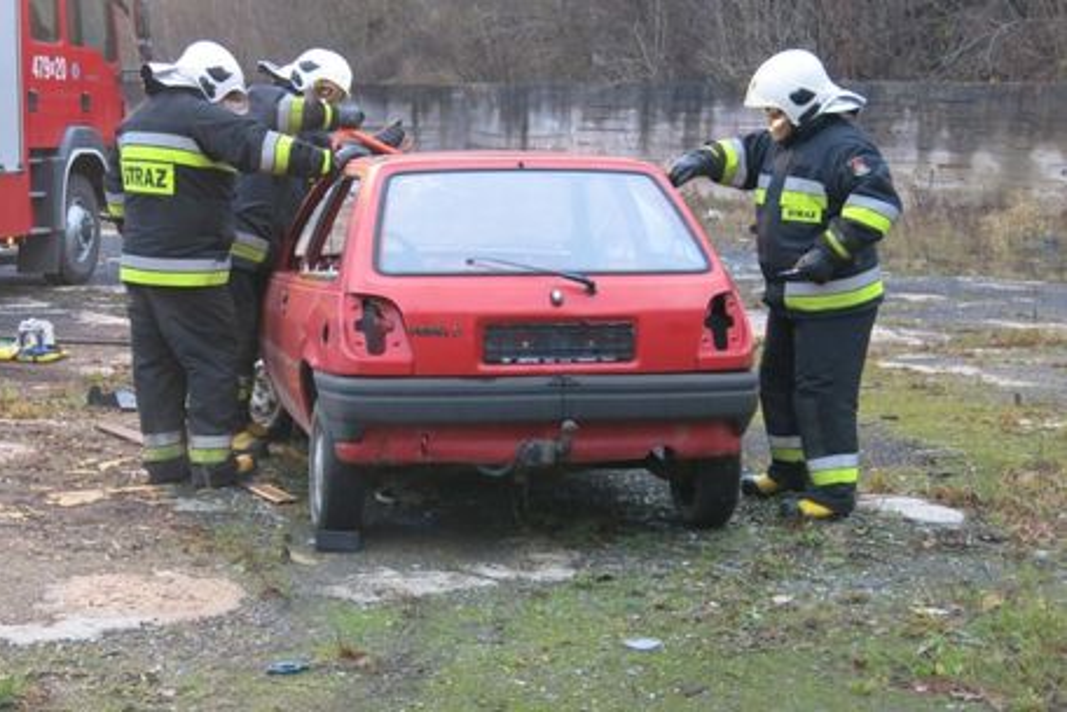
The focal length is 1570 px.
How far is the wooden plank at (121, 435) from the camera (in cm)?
781.6
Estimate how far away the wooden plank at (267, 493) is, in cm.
660.2
